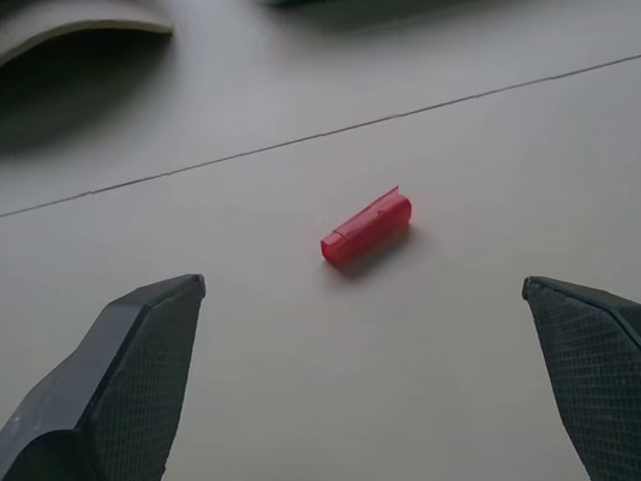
How much is the distance from the cap at pixel (365, 229) to the point at (112, 370)? Answer: 4.5 in
Work out how far the cap at pixel (365, 229) is from the camera's viewpoint. Answer: 6.5 in
Work out how far the point at (414, 296) is from the camera's viewpoint. Answer: 6.2 in
